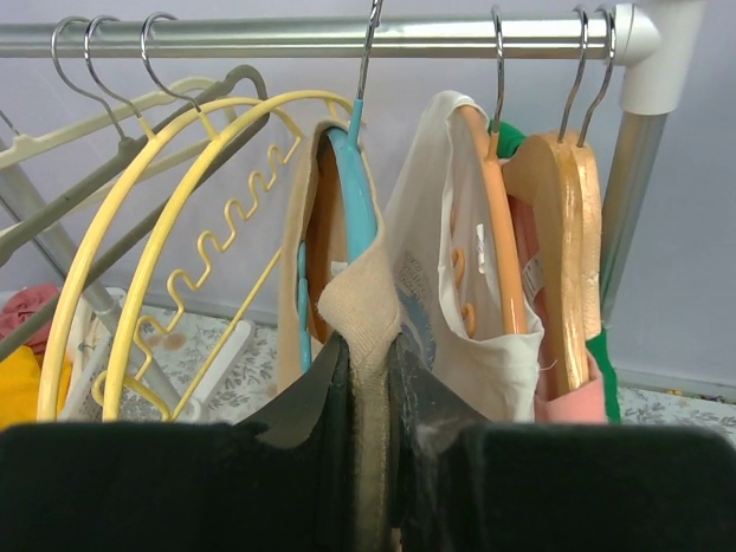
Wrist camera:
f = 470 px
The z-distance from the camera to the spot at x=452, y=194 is 32.4 centimeters.
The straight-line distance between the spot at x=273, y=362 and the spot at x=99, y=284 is 32.1 centimeters.
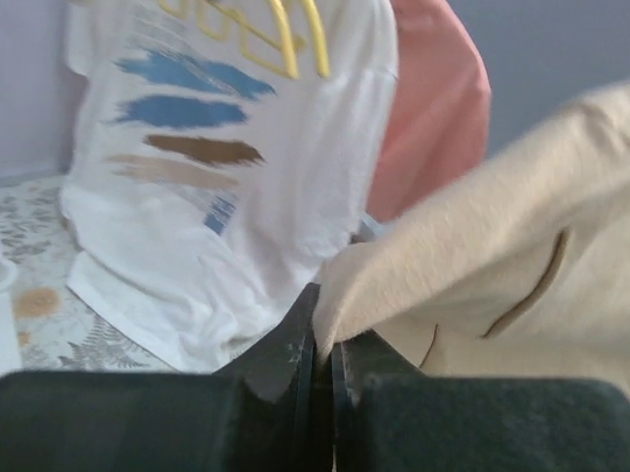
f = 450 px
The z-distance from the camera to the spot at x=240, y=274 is 61.6 centimeters.
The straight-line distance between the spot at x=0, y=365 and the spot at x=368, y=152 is 43.8 centimeters.
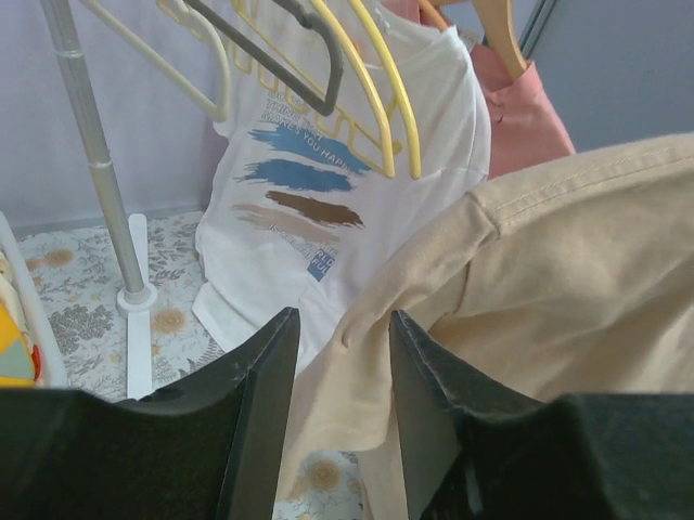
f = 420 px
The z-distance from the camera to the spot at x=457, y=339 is 22.7 centimeters.
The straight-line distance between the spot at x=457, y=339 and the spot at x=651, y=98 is 74.3 centimeters.
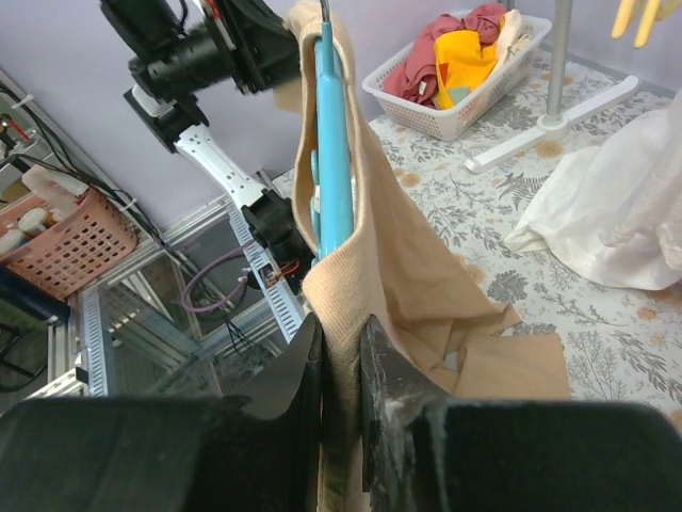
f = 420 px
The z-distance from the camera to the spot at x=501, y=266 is 67.1 centimeters.
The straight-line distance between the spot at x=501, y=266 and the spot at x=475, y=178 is 21.1 centimeters.
